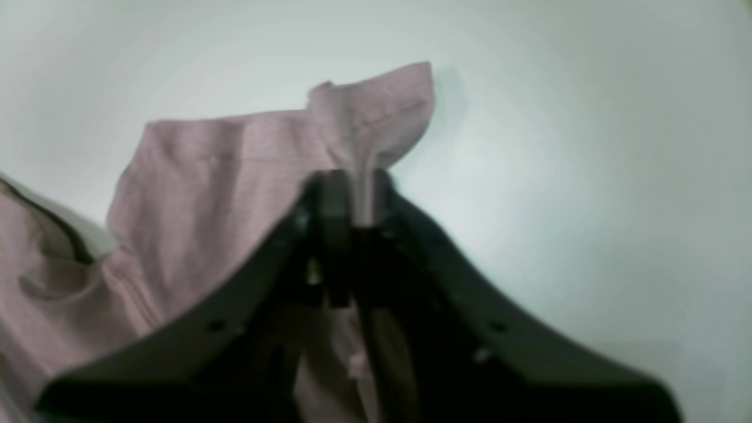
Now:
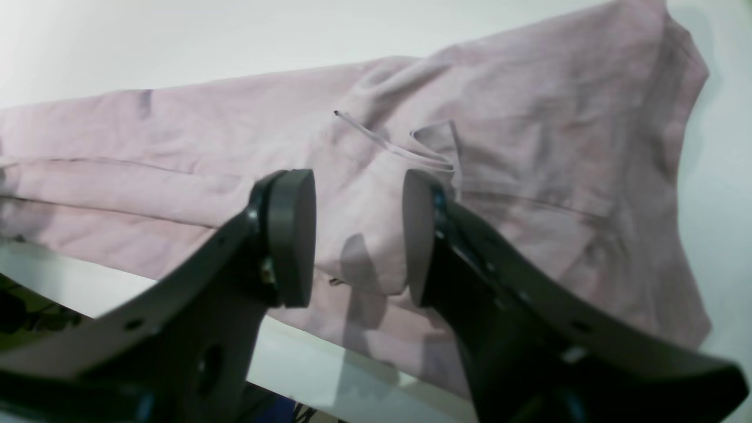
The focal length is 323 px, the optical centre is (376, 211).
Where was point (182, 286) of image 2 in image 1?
on the gripper
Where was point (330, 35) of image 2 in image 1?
out of view
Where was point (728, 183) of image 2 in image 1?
out of view
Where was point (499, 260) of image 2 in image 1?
on the gripper
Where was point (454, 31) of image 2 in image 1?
out of view
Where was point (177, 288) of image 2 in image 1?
on the gripper
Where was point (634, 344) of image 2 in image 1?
on the gripper
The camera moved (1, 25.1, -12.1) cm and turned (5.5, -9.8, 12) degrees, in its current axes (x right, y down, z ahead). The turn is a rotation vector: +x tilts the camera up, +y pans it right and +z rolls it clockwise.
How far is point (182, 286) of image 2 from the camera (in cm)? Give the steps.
Match in image 1: it moves with the camera, so can't triangulate
Estimated depth ~ 6.3 cm
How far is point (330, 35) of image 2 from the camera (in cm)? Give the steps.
Match in image 1: out of view, so can't triangulate
Estimated depth ~ 23.8 cm
